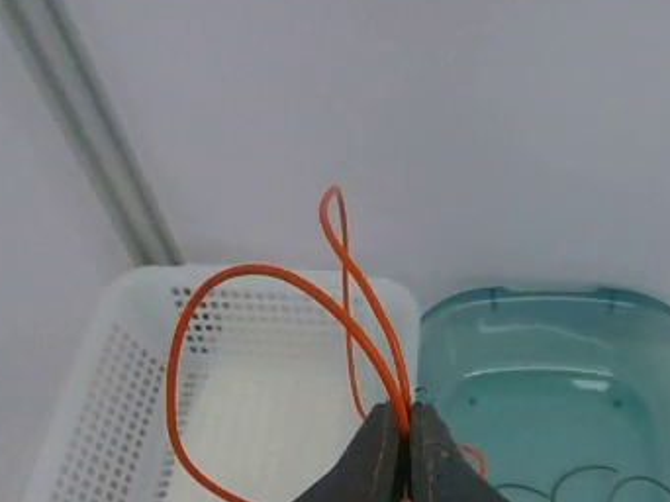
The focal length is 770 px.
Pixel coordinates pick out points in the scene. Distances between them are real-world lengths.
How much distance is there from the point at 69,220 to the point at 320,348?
0.757 ft

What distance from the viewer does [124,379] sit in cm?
65.3

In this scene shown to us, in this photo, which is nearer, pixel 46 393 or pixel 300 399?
pixel 46 393

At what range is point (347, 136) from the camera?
1.803 feet

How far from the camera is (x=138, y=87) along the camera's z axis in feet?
1.827

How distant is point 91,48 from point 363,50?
184mm

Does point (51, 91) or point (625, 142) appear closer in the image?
point (625, 142)

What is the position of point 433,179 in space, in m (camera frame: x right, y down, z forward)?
(0.073, -0.052, 0.566)

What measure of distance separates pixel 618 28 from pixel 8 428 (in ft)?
1.536

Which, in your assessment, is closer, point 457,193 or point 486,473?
point 457,193

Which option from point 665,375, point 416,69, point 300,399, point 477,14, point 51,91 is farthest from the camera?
point 300,399

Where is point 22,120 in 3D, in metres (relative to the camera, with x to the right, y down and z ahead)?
(-0.203, -0.084, 0.536)

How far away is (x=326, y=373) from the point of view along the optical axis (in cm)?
69.8

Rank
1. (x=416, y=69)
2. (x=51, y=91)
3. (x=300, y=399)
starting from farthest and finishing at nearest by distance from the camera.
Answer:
(x=300, y=399) > (x=51, y=91) > (x=416, y=69)

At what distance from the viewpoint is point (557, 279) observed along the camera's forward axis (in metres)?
0.631

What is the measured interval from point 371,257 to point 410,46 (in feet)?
0.753

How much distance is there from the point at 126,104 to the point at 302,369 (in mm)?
273

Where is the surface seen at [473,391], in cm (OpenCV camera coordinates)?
(12.4, 12.6, 67.5)

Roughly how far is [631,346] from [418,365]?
0.632 ft

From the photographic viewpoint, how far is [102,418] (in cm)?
62.2

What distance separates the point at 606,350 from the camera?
0.647 metres

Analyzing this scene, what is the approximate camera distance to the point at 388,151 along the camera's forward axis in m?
0.553

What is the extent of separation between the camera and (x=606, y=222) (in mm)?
563
